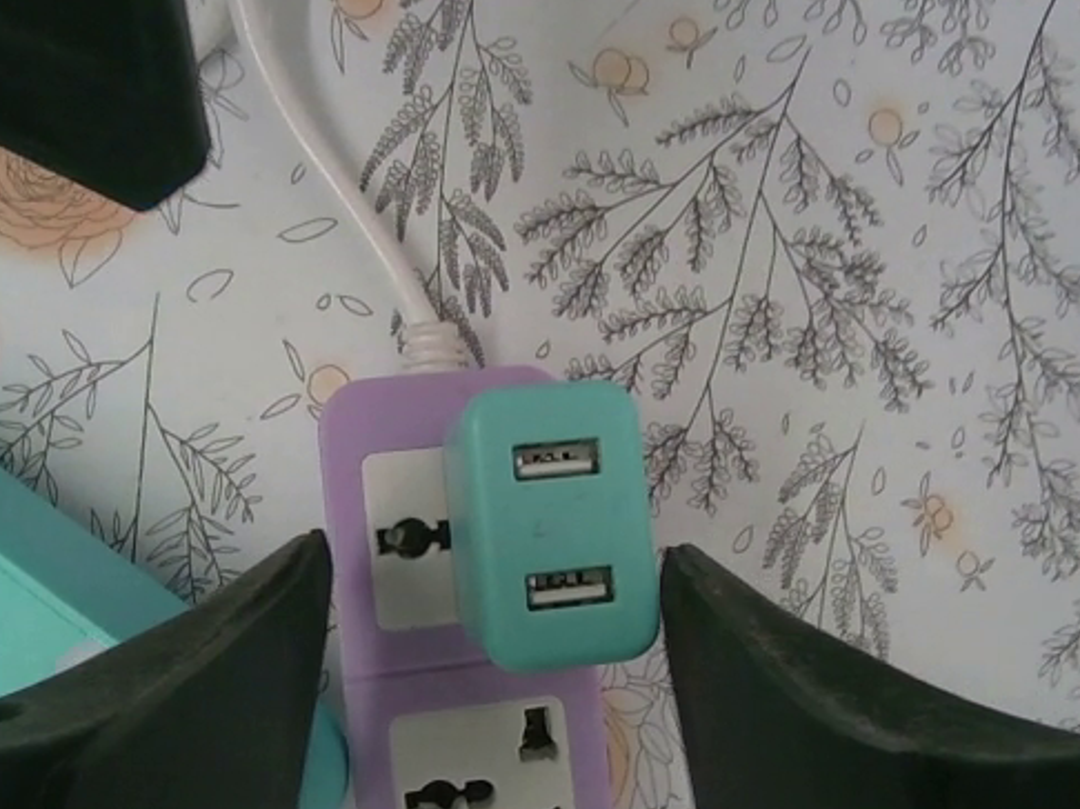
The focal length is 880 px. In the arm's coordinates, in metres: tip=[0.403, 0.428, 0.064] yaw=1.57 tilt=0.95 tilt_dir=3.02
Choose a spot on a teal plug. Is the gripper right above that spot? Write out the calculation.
Teal plug: pixel (545, 523)
Spot straight below the gripper: (494, 560)
Gap right in the image ≈ 0.003 m
Gap up in the image ≈ 0.007 m
Image right, in the arm's axes = (cos(yaw), sin(yaw)) = (cos(1.57), sin(1.57)) = (0.001, 1.000)
Image up, in the arm's axes = (-sin(yaw), cos(yaw)) = (-1.000, 0.001)
Move = gap right × image right + gap up × image up = 0.003 × (0.001, 1.000) + 0.007 × (-1.000, 0.001) = (-0.007, 0.003) m
Target = tip + move = (0.403, 0.428) + (-0.007, 0.003) = (0.396, 0.431) m
Length of the move = √((-0.007)² + 0.003²) = 0.008 m
Lined up (within 0.02 m)? 0.008 < 0.02, so yes
